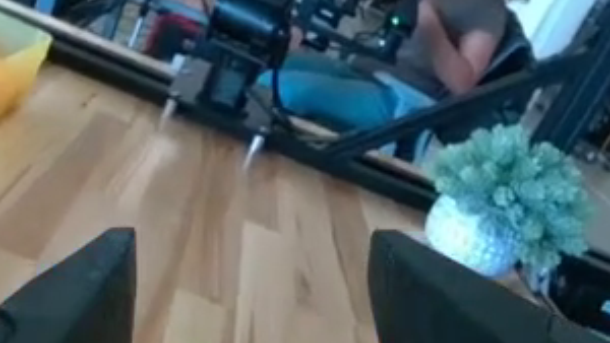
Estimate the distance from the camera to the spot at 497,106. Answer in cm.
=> approximately 81.3cm
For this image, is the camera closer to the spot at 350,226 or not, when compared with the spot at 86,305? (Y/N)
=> N
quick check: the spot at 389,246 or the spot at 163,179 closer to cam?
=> the spot at 389,246
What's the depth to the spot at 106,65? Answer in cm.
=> approximately 74.4cm
